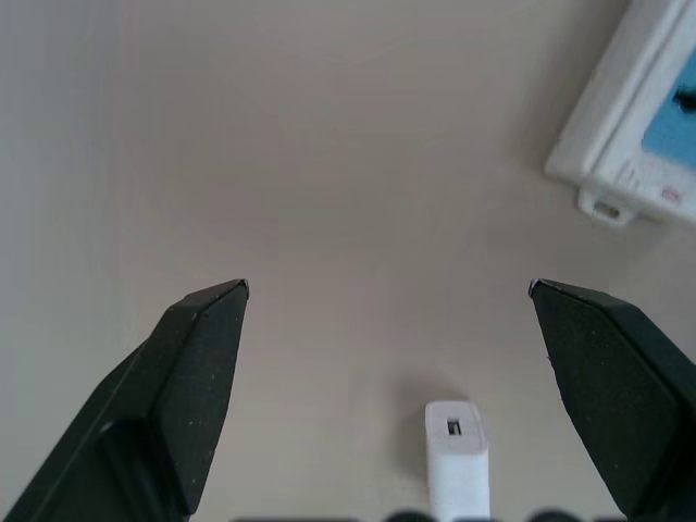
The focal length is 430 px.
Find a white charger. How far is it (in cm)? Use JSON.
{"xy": [457, 462], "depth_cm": 15.9}
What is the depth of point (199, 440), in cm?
7.1
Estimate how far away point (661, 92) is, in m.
0.129
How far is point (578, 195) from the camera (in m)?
0.161
